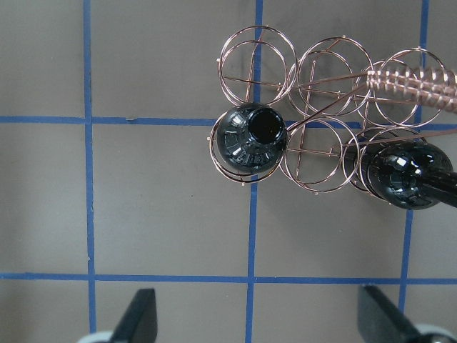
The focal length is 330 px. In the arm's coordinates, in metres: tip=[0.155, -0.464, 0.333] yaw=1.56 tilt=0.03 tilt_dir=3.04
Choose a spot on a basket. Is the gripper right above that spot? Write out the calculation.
Basket: at (328, 71)
Spot straight below the gripper: (238, 197)
Gap right in the image ≈ 0.134 m
Gap up in the image ≈ 0.182 m
Image right, in the arm's axes = (cos(yaw), sin(yaw)) = (cos(1.56), sin(1.56)) = (0.011, 1.000)
Image up, in the arm's axes = (-sin(yaw), cos(yaw)) = (-1.000, 0.011)
Move = gap right · image right + gap up · image up = 0.134 · (0.011, 1.000) + 0.182 · (-1.000, 0.011) = (-0.181, 0.136) m
Target = tip + move = (0.155, -0.464) + (-0.181, 0.136) = (-0.026, -0.328) m
Length of the move = √((-0.181)² + 0.136²) = 0.226 m
Lined up (within 0.02 m)? 0.226 ≥ 0.02, so no
